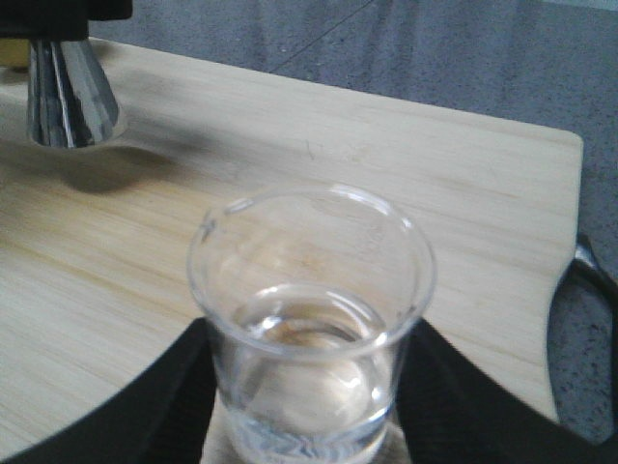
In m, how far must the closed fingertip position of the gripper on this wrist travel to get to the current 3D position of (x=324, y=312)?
0.04

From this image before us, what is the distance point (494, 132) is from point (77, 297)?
0.22m

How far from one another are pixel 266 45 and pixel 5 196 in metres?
0.27

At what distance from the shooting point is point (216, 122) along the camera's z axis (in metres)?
0.26

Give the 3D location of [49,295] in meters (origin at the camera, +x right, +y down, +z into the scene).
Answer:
(-0.090, 0.025, 0.163)

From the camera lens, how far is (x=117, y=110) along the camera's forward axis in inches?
8.32

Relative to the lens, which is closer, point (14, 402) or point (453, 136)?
point (14, 402)

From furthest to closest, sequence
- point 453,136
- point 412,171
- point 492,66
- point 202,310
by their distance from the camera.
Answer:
point 492,66 → point 453,136 → point 412,171 → point 202,310

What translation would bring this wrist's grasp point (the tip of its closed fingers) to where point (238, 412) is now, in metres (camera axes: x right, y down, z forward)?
(-0.020, 0.018, 0.008)

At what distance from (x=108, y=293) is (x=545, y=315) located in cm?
14.8

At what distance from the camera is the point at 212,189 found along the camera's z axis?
0.699 feet

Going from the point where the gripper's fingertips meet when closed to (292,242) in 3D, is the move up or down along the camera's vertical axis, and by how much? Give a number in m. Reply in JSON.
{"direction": "up", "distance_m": 0.024}

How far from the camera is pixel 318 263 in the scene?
16.8 centimetres

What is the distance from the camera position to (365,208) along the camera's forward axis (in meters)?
0.20

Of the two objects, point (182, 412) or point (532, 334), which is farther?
point (532, 334)

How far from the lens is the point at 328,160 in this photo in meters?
0.23

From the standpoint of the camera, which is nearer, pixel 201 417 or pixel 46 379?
pixel 201 417

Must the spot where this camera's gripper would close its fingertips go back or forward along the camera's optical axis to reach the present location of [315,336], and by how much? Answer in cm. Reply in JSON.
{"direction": "forward", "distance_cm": 3.1}

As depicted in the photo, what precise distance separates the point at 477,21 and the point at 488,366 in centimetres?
42.4

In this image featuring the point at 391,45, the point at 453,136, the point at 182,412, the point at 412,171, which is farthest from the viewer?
the point at 391,45

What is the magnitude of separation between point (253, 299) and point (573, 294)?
127mm

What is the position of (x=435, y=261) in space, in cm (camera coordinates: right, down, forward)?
(4.6, 1.5, 17.8)

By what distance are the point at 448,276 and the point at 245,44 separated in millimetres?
318

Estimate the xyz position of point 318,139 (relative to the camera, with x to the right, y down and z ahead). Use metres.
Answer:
(0.003, -0.044, 0.251)

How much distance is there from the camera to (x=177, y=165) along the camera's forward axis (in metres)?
0.23

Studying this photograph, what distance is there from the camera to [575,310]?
182 mm

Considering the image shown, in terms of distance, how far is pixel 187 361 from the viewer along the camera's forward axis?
9.1cm
